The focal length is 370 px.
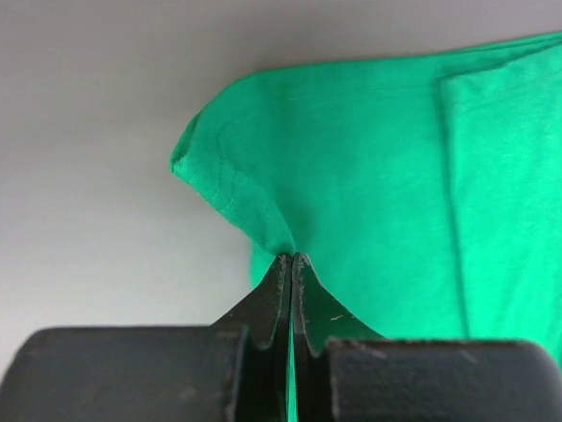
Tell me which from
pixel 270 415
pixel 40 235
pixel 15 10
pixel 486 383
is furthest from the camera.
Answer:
pixel 40 235

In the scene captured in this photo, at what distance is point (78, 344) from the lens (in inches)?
1.33

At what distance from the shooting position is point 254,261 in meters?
0.210

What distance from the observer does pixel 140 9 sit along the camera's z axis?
0.549 ft

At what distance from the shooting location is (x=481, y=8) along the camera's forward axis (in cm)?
19.9

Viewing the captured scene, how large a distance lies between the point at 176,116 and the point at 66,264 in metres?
0.095

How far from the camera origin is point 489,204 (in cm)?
22.9

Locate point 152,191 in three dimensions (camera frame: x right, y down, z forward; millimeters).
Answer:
(-65, -10, 190)

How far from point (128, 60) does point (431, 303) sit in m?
0.225

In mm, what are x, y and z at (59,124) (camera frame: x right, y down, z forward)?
(-102, -40, 173)

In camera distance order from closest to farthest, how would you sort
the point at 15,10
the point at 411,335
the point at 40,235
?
the point at 15,10 → the point at 40,235 → the point at 411,335

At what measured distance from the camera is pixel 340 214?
0.210m

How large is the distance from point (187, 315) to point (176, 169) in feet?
0.278

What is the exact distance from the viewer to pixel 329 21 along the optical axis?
18.5 cm

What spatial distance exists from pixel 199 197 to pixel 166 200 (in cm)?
1.7

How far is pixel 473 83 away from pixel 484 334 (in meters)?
0.173

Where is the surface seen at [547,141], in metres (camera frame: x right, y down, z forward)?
(0.165, -0.043, 0.225)

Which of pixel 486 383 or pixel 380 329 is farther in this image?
pixel 380 329

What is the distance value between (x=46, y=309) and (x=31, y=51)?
0.413 ft

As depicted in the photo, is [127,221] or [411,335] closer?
[127,221]

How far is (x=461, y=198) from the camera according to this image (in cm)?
22.2

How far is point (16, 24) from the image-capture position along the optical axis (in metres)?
0.159

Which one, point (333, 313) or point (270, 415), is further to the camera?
point (333, 313)
